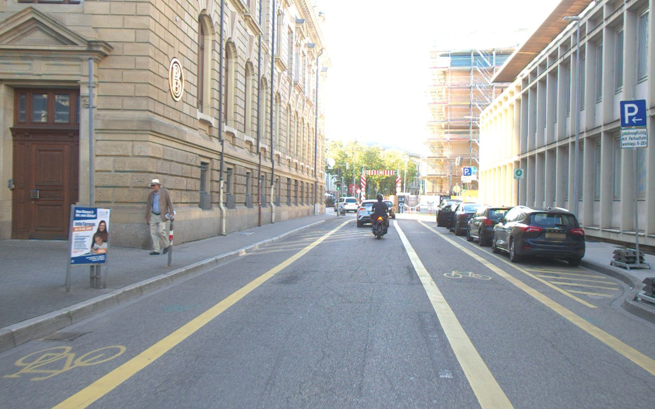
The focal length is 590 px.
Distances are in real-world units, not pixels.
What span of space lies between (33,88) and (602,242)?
19298 mm

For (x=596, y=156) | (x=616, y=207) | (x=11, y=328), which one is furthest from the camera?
(x=596, y=156)

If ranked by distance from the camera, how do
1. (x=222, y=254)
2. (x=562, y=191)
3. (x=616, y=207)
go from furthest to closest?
1. (x=562, y=191)
2. (x=616, y=207)
3. (x=222, y=254)

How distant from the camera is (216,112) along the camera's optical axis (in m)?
22.1

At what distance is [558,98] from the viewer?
27431 millimetres

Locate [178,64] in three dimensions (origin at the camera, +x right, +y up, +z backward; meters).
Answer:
(-4.50, 4.02, -17.74)

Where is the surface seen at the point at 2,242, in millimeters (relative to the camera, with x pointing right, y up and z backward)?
(-7924, -874, -14468)

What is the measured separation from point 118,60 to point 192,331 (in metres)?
10.8

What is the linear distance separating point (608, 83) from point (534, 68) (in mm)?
11111

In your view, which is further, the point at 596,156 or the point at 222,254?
the point at 596,156

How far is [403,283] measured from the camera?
10582 millimetres

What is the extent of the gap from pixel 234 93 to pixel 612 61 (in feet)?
49.4

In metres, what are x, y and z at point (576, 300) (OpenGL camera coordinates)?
(4.12, -1.51, -9.65)

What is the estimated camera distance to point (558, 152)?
1079 inches

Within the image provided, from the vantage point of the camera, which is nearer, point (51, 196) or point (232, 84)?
point (51, 196)

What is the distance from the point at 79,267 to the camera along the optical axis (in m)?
11.0

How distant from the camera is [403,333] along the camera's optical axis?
22.1ft

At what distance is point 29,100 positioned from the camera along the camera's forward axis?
16.1 meters

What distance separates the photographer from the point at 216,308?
8.20 metres

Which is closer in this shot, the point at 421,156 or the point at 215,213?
the point at 215,213

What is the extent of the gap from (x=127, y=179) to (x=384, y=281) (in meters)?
8.08

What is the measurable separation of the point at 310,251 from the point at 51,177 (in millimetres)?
7391

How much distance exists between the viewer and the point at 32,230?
15840mm
